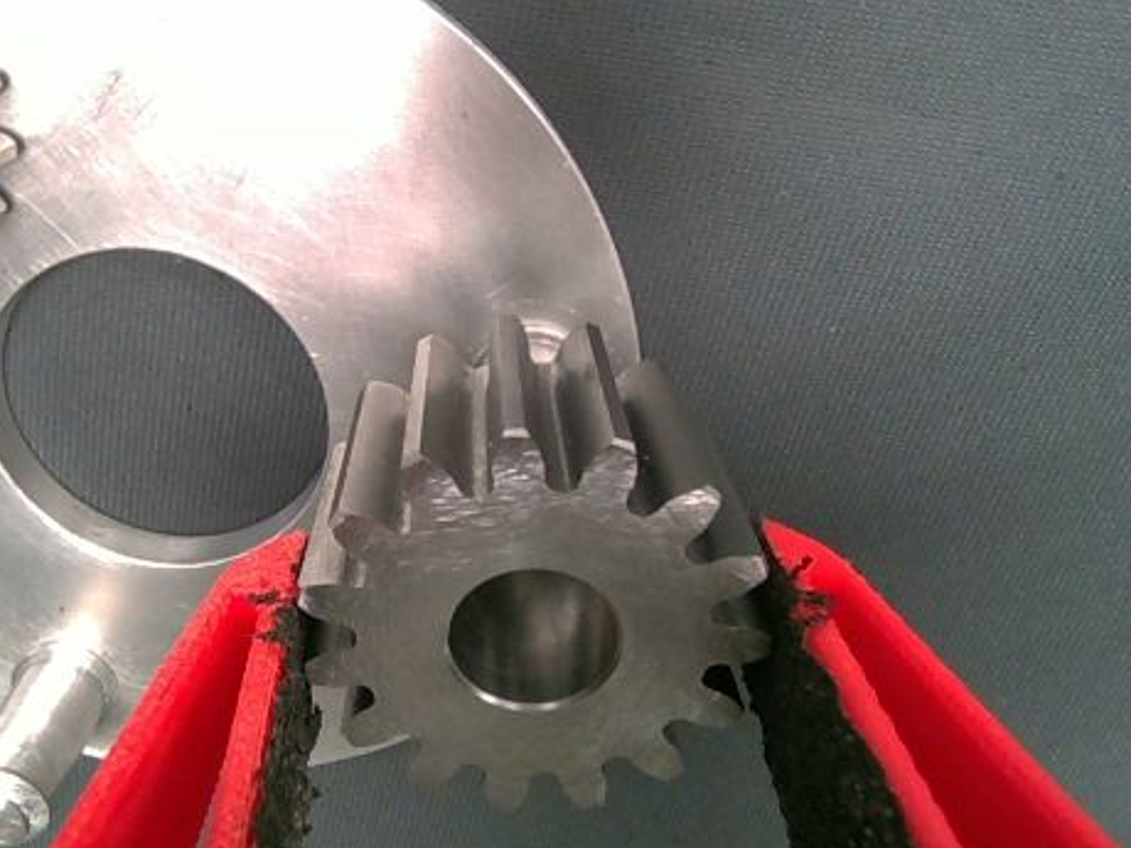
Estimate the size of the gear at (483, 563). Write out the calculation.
Physical size ≈ 3.8 cm
Edge pixels: (305, 569), (759, 555)
Size in the image = √((759 - 305)² + (569 - 555)²) = 454 px
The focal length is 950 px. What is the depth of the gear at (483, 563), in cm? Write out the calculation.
Depth = focal length × physical size / size in the image = 950 × 3.8 / 454 = 8.0 cm
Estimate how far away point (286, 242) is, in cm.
12.3
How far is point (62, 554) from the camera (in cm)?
14.5
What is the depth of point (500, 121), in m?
0.12
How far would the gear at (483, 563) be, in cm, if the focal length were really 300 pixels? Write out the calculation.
Depth = focal length × physical size / size in the image = 300 × 3.8 / 454 = 2.5 cm
